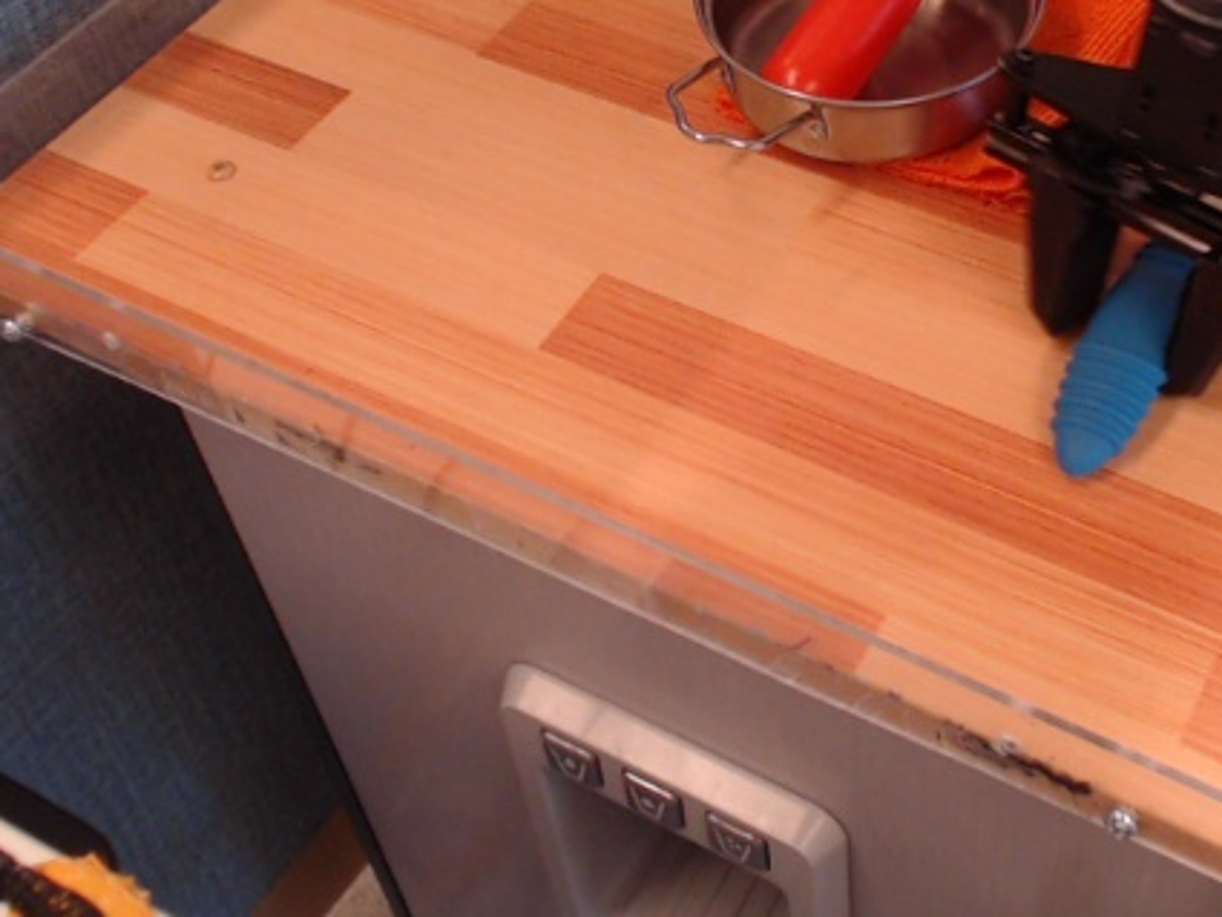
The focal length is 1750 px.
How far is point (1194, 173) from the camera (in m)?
0.399
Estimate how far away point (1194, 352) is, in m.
0.423
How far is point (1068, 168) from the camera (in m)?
0.420
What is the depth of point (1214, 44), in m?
0.380
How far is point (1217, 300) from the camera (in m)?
0.410
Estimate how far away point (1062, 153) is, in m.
0.423
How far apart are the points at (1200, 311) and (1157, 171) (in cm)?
3.7
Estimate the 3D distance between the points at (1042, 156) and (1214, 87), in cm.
5.2
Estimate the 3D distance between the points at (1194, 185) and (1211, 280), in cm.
2.4
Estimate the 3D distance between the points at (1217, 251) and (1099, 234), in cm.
4.3
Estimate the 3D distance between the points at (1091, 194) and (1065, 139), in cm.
1.5
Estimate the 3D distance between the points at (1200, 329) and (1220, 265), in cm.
2.0
